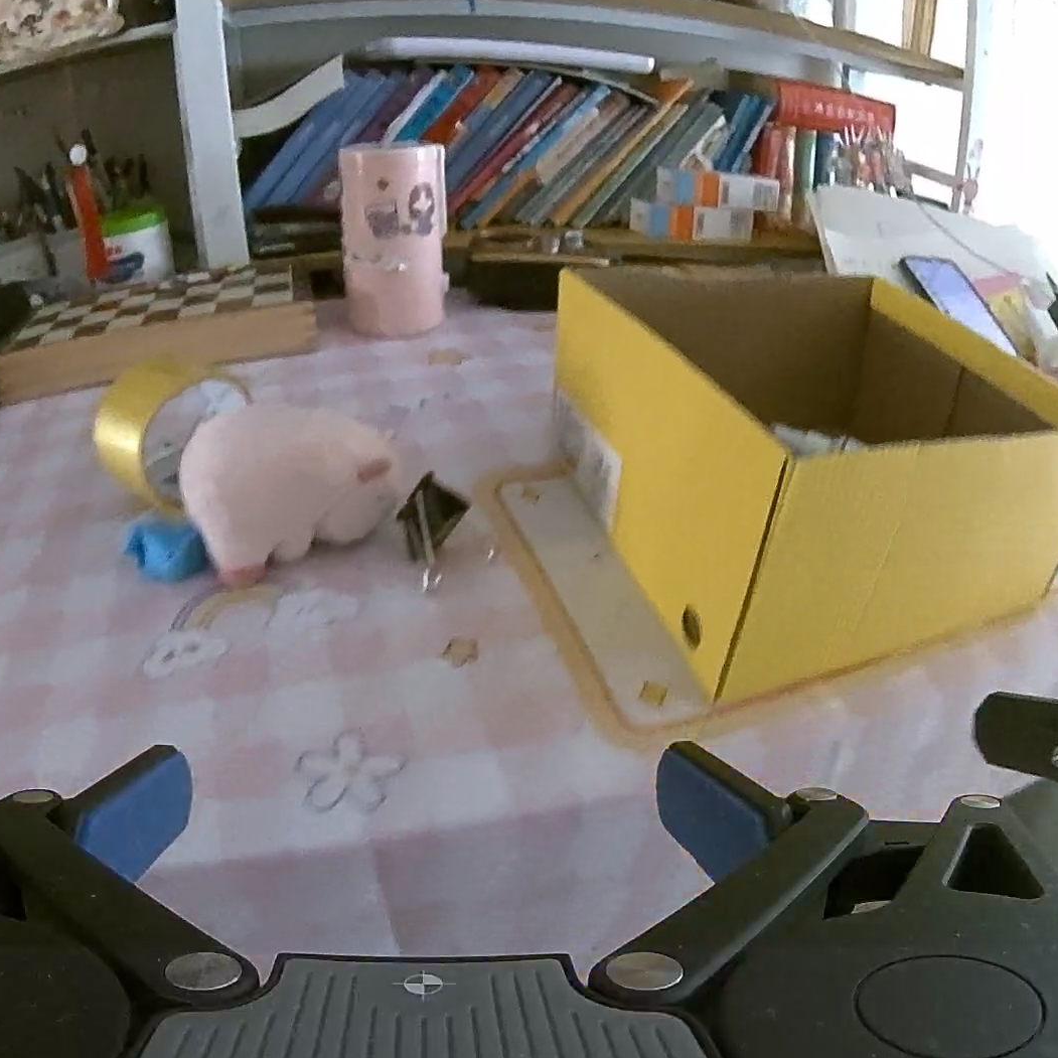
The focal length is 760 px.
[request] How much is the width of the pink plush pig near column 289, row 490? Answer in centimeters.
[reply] 7.4 cm
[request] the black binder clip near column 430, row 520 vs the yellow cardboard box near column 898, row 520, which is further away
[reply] the black binder clip
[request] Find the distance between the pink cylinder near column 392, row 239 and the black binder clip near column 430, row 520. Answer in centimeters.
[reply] 32.3 cm
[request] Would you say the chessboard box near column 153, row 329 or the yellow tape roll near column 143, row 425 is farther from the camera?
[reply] the chessboard box
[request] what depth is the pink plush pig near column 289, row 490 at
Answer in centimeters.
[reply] 35.0 cm
